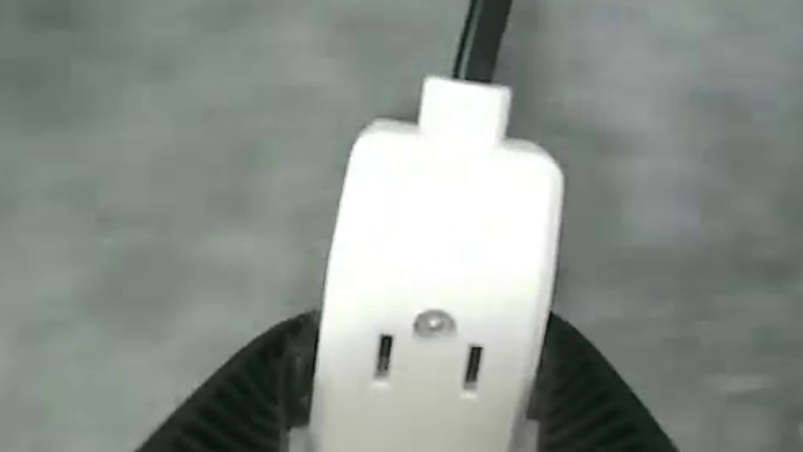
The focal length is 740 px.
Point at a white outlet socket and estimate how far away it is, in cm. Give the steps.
Pixel: (438, 298)
Endpoints: (328, 270), (550, 301)
Apparent span = √((550 − 328)² + (301 − 270)²) = 224 px
True span ≈ 3.2 cm
Depth = focal length × true span ÷ apparent span = 740 × 3.2 ÷ 224 = 10.6 cm
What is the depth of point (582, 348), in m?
0.114
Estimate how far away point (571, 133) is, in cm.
11.7
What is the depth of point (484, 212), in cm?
10.4
